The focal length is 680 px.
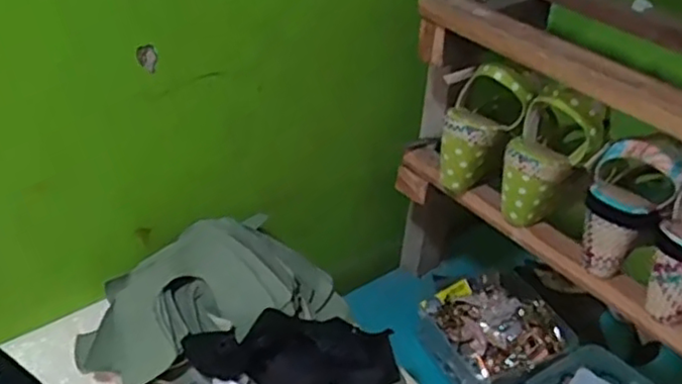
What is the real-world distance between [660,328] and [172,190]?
518 mm

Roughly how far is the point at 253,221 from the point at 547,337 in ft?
1.276

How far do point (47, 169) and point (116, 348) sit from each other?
0.185 metres

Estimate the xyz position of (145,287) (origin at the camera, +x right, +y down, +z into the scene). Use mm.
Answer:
(-202, 99, 703)

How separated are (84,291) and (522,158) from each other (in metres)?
0.489

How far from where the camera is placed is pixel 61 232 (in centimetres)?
69.6

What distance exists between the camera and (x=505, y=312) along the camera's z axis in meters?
0.865

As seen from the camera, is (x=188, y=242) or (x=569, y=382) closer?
(x=188, y=242)

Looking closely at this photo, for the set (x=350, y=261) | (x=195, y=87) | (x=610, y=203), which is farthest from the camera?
(x=350, y=261)

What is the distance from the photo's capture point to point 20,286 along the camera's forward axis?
2.253 feet

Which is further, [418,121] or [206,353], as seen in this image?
[418,121]

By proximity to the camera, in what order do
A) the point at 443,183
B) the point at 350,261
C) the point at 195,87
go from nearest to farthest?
1. the point at 195,87
2. the point at 443,183
3. the point at 350,261

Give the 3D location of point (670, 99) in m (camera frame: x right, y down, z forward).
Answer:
(0.275, -0.077, 0.568)

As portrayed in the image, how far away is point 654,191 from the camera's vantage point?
0.775 m

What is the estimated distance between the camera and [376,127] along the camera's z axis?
0.920 metres

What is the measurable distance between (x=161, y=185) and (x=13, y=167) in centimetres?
16.1

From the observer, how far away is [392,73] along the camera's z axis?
2.899 ft

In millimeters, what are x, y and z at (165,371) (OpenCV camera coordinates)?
(-162, 165, 628)

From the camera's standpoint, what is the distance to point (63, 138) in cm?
64.9

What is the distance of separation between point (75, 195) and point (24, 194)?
0.050 m

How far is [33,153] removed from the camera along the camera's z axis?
637 mm

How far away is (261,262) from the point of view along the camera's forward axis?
0.708 m

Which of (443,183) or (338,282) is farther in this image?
(338,282)
